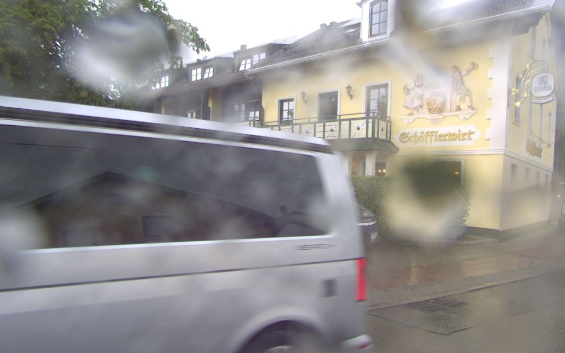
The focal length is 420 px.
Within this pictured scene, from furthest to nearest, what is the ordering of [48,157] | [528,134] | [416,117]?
[528,134]
[416,117]
[48,157]

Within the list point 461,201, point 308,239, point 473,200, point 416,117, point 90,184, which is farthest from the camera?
point 416,117

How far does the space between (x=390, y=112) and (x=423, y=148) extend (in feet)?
6.23

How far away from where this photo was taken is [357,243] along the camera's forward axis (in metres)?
3.01

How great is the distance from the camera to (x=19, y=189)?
193 cm

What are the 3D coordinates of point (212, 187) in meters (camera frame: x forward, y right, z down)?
(2.30, -0.39, 0.06)

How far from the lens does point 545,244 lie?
43.0 ft

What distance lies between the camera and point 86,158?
2.21 m

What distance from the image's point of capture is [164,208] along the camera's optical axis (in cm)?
224

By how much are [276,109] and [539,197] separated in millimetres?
13420

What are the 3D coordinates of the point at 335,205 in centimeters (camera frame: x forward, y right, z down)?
(287, 36, 19)

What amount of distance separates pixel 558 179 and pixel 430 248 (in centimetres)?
3070

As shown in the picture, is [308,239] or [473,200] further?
[473,200]

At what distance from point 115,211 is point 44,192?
1.20ft

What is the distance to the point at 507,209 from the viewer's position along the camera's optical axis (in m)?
15.1

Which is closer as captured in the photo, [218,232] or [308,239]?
[218,232]

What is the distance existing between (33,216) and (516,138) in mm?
16946

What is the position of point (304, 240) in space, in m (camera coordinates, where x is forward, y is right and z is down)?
(2.74, 0.14, 0.41)

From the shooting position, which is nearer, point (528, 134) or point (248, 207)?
point (248, 207)

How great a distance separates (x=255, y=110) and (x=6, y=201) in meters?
20.8

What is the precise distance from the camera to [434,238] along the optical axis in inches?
507

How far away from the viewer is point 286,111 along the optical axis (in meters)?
19.8

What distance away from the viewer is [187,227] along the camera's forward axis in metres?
2.34
